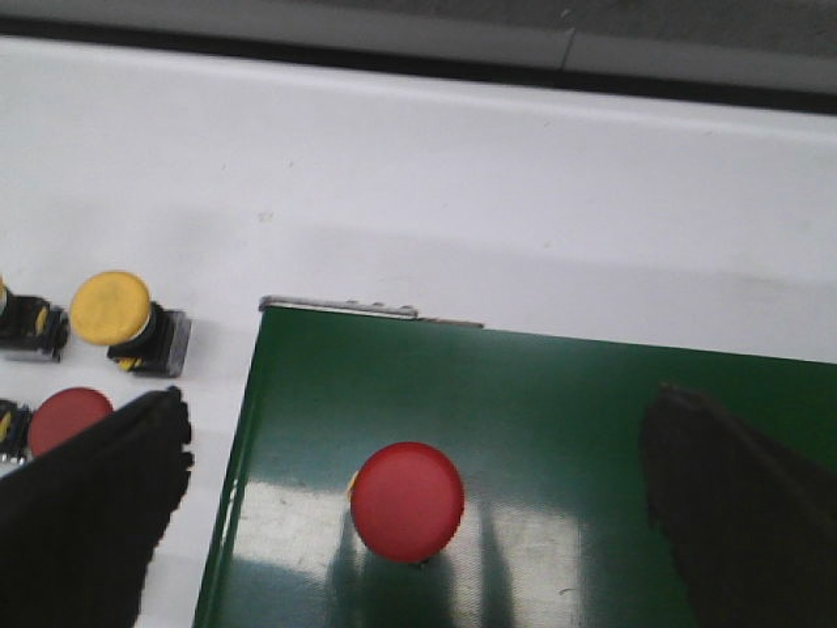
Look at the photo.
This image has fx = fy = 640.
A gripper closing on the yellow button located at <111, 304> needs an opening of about 0.036 metres.
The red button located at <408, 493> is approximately 0.038 metres in width.
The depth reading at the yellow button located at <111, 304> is 0.308 metres.
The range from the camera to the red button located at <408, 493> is 0.216 metres.
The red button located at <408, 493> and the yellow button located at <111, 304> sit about 0.181 metres from each other.
